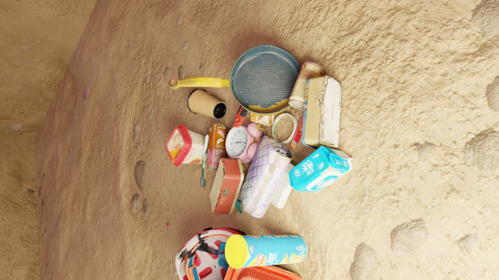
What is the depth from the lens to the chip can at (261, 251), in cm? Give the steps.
Edges: (224, 251), (307, 251)
Real size across the view ≈ 19.3 cm
Size in the image = 307 - 224 = 83 px
Focal length ≈ 360 px
Depth = focal length × real size / size in the image = 360 × 19.3 / 83 = 83.7 cm
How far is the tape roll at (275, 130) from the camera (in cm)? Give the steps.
Edges: (290, 113), (277, 140)
Real size across the view ≈ 8.2 cm
Size in the image = √((290 - 277)² + (140 - 113)²) = 30 px
Depth = focal length × real size / size in the image = 360 × 8.2 / 30 = 98.4 cm
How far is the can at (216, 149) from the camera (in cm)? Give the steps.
Edges: (219, 123), (215, 170)
Real size across the view ≈ 15.2 cm
Size in the image = √((219 - 215)² + (170 - 123)²) = 47 px
Depth = focal length × real size / size in the image = 360 × 15.2 / 47 = 116.4 cm
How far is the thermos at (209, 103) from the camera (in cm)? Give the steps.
Edges: (187, 98), (226, 108)
Real size across the view ≈ 13.9 cm
Size in the image = √((226 - 187)² + (108 - 98)²) = 40 px
Depth = focal length × real size / size in the image = 360 × 13.9 / 40 = 125.1 cm
